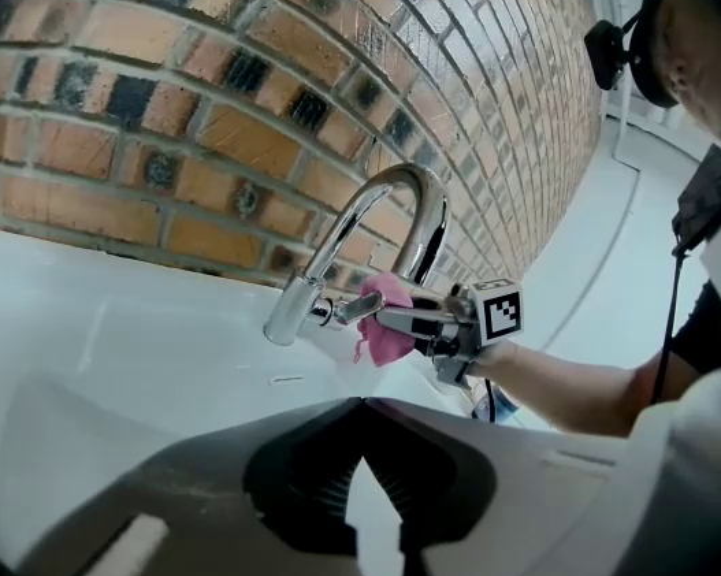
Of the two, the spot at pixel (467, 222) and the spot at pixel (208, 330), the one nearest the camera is the spot at pixel (208, 330).
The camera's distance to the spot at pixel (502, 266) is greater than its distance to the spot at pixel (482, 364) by 0.518 m.
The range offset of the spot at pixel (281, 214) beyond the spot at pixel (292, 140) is 0.048 m.
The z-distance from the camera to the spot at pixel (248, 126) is 0.165 m.
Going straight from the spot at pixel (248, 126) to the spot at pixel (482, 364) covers 0.405 m.
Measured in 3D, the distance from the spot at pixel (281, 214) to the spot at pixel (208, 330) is 0.172 m.
